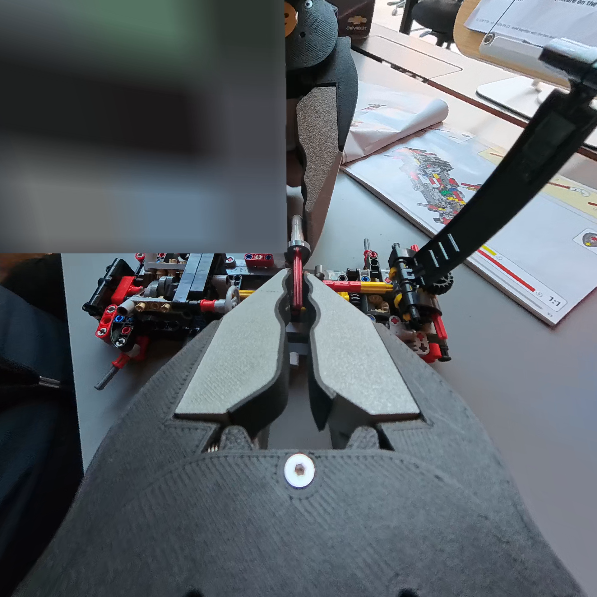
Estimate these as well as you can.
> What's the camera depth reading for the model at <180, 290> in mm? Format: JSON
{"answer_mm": 148}
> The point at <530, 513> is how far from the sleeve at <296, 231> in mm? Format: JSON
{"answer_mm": 196}
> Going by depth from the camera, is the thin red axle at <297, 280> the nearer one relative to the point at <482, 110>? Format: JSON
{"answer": true}
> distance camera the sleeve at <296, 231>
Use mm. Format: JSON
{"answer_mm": 150}
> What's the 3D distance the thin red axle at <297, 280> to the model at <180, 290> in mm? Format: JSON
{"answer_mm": 71}
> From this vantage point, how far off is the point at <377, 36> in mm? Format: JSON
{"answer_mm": 591}
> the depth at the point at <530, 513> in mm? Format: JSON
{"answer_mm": 131}
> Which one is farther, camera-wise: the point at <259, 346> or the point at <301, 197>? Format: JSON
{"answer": "point at <301, 197>"}
